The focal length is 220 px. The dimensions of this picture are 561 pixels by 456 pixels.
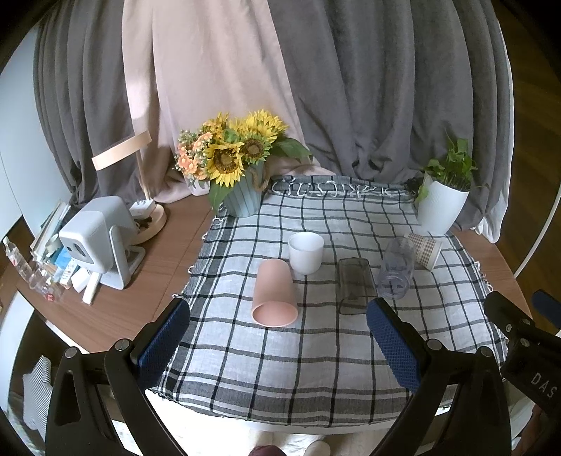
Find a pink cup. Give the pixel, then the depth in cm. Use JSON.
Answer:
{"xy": [274, 293], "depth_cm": 31.7}

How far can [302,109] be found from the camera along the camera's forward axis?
1.824 ft

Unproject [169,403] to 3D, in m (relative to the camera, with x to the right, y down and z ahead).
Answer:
(-0.172, 0.263, 0.235)

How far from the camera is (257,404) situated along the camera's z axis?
0.796ft

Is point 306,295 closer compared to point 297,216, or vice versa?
point 306,295

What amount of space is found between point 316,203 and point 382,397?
51.6cm

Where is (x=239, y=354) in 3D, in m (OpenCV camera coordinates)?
(-0.062, 0.185, 0.307)

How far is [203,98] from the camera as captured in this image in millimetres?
463

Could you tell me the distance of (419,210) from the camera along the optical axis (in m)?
0.516

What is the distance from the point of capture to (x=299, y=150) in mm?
531

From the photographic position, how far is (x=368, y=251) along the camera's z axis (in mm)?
461

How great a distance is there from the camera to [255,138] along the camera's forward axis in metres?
0.412

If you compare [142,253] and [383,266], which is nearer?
[383,266]

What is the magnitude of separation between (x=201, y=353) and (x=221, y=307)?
0.317 feet

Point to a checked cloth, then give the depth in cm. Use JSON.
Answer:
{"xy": [316, 351], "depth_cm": 30.4}

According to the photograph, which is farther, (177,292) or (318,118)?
(318,118)

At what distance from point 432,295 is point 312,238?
285 mm

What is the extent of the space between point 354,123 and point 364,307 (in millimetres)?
462

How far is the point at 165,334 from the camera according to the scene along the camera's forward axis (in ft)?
0.255

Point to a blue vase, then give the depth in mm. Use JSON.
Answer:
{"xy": [244, 198], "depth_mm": 535}

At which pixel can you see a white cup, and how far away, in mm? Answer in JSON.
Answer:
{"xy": [306, 252], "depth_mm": 380}
